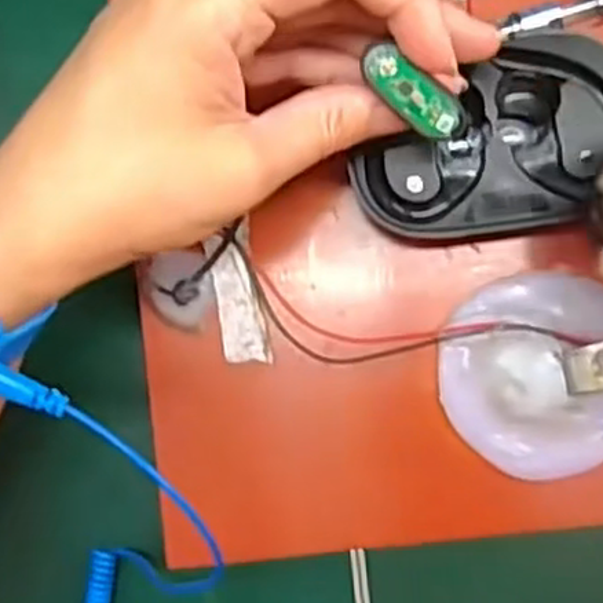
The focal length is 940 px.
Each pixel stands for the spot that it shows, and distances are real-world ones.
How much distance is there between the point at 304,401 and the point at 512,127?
113 mm

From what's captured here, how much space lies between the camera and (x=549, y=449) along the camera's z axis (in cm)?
30.1

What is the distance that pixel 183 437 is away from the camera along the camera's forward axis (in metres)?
0.32

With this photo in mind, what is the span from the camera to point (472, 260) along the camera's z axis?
31.0cm

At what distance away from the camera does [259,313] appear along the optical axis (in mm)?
317

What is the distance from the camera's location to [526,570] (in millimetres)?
323

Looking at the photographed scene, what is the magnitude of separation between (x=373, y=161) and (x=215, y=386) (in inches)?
3.63

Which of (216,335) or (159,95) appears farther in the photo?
(216,335)

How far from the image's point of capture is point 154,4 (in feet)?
0.72

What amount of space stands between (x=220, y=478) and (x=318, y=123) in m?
0.13

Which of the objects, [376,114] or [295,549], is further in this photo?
[295,549]

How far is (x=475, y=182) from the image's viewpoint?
28.5cm

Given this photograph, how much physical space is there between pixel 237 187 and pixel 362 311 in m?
0.09

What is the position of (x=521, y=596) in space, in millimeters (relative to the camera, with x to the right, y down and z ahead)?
(71, 95, 323)

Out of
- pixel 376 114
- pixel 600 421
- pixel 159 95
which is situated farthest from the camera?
pixel 600 421

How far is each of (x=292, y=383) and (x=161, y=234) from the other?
96 millimetres

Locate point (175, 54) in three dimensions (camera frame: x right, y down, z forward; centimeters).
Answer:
(-3.0, -6.0, 22.0)

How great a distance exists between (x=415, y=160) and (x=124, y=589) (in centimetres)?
17.5

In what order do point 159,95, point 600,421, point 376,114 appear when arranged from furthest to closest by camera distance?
point 600,421 → point 376,114 → point 159,95

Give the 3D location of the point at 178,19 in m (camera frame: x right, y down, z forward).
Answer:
(-0.030, -0.068, 0.218)

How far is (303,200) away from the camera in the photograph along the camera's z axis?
12.57 inches

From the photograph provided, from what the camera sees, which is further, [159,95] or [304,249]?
[304,249]

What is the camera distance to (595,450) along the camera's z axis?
0.30 m
